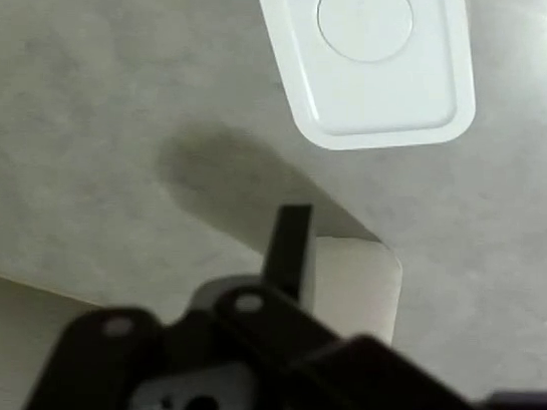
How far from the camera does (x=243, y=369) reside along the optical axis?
111 millimetres

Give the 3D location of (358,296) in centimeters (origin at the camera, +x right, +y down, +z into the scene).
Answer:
(7.8, 8.2, 66.8)

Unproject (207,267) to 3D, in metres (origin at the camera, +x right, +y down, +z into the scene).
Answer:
(-0.066, 0.063, 0.786)

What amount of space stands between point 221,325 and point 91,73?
0.586 metres

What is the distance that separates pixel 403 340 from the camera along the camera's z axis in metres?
0.779

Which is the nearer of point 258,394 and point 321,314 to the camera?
point 258,394

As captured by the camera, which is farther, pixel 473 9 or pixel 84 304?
pixel 84 304

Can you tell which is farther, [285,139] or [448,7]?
[285,139]

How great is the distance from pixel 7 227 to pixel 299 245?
2.432 feet

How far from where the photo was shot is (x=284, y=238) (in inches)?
5.53

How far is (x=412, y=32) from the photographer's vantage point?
0.377 metres

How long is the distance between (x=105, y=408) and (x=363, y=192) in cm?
58.2

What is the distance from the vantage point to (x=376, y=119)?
1.369 feet

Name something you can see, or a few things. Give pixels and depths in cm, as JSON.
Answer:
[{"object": "lid", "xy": [380, 84], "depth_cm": 40.2}]

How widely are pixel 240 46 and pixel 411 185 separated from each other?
19.2 centimetres

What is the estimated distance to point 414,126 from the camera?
0.413m

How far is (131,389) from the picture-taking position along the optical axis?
103 millimetres

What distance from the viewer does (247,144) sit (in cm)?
67.0
